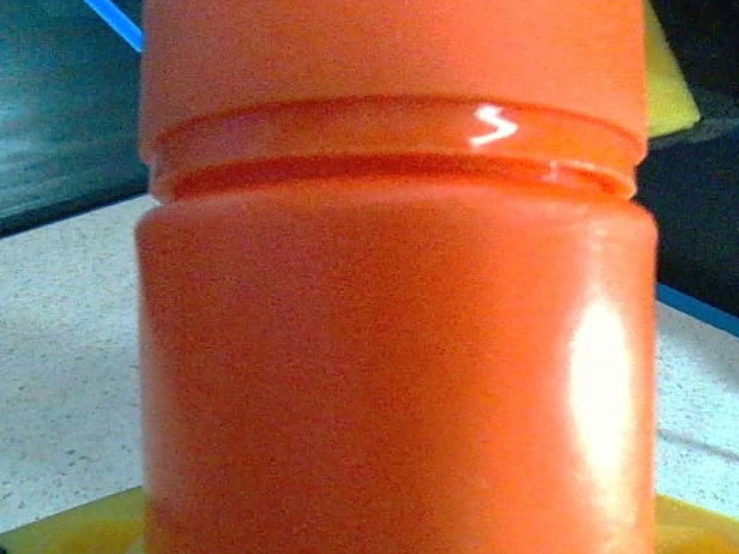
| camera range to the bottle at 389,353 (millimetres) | 45 |
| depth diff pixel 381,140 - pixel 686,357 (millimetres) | -451 |
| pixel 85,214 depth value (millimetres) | 557 |
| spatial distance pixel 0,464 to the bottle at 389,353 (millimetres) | 369 |
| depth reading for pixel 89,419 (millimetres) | 358 |
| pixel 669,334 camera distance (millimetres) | 523 |
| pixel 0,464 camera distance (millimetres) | 323 |
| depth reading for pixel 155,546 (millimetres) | 56 |
